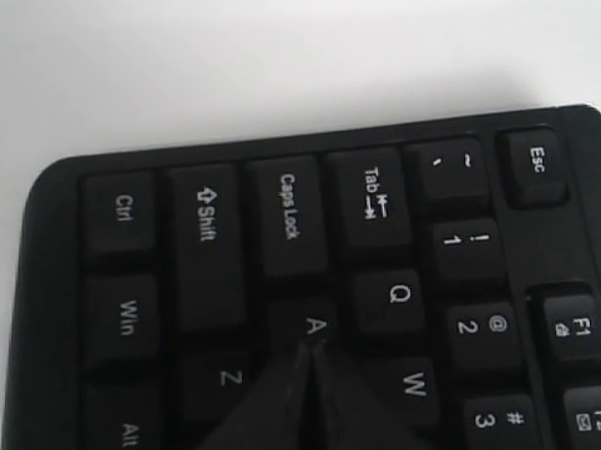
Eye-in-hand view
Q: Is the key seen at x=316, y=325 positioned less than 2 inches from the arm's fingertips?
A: Yes
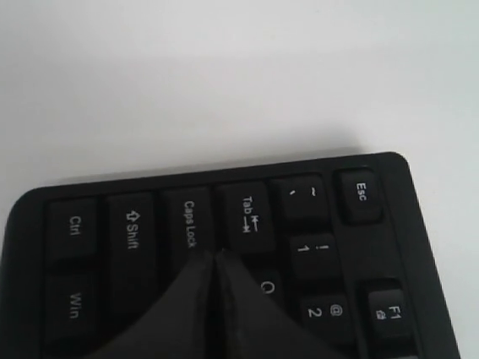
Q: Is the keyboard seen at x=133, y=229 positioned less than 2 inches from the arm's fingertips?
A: Yes
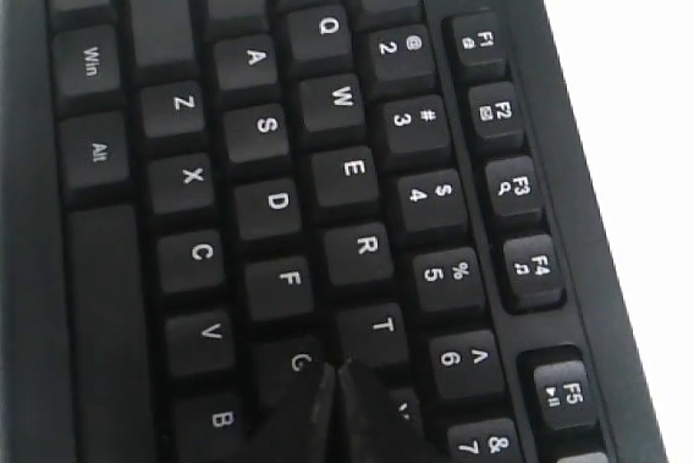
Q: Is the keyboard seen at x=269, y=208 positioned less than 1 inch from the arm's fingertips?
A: No
